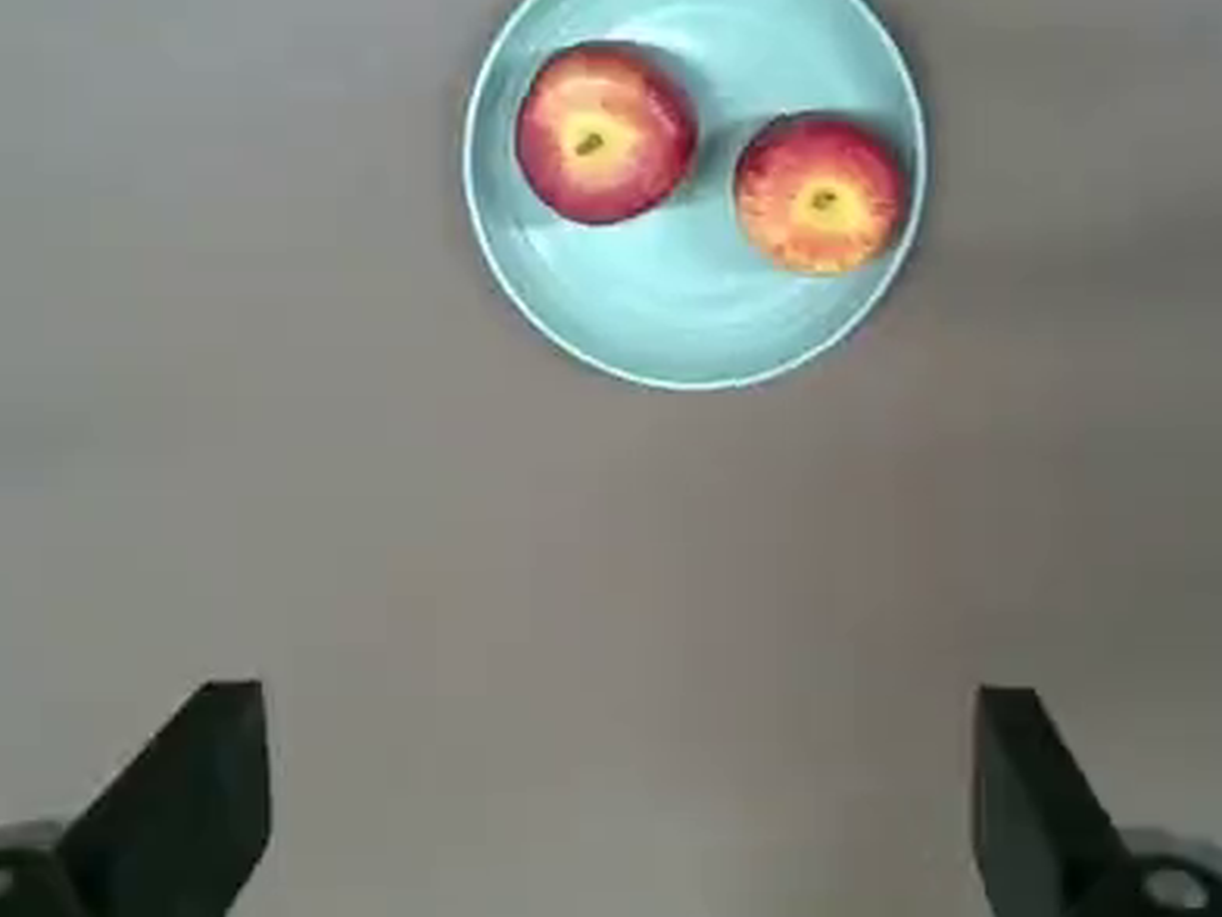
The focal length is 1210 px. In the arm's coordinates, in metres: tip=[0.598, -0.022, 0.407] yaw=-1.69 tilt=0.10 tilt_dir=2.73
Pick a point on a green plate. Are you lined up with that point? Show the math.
Green plate: at (662, 297)
Going straight down, the gripper lands at: (713, 230)
Gap right in the image ≈ -0.023 m
Gap up in the image ≈ -0.031 m
Image right, in the arm's axes = (cos(yaw), sin(yaw)) = (cos(-1.69), sin(-1.69)) = (-0.119, -0.993)
Image up, in the arm's axes = (-sin(yaw), cos(yaw)) = (0.993, -0.119)
Move = gap right × image right + gap up × image up = -0.023 × (-0.119, -0.993) + (-0.031) × (0.993, -0.119) = (-0.028, 0.027) m
Target = tip + move = (0.598, -0.022) + (-0.028, 0.027) = (0.570, 0.005) m
Length of the move = √((-0.028)² + 0.027²) = 0.039 m
Lined up (within 0.02 m)? 0.039 ≥ 0.02, so no
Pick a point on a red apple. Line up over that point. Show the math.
Red apple: at (606, 132)
Going straight down, the gripper lands at: (713, 230)
Gap right in the image ≈ -0.041 m
Gap up in the image ≈ 0.048 m
Image right, in the arm's axes = (cos(yaw), sin(yaw)) = (cos(-1.69), sin(-1.69)) = (-0.119, -0.993)
Image up, in the arm's axes = (-sin(yaw), cos(yaw)) = (0.993, -0.119)
Move = gap right × image right + gap up × image up = -0.041 × (-0.119, -0.993) + 0.048 × (0.993, -0.119) = (0.053, 0.035) m
Target = tip + move = (0.598, -0.022) + (0.053, 0.035) = (0.651, 0.013) m
Length of the move = √(0.053² + 0.035²) = 0.064 m
Lined up before the move (within 0.02 m)? 0.064 ≥ 0.02, so no
